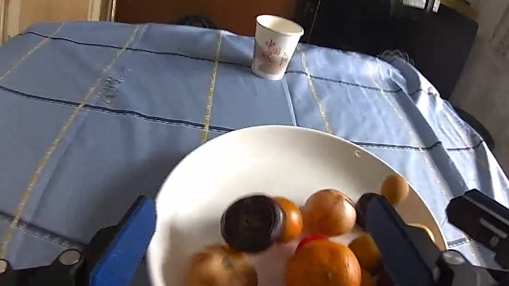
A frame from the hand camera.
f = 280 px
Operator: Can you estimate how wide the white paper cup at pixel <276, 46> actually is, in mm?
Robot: 62 millimetres
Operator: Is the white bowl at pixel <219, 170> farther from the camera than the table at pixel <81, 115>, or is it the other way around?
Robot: the table
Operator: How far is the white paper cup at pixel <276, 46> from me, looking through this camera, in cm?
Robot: 40.2 centimetres
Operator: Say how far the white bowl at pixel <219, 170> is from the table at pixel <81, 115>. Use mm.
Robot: 181 millimetres
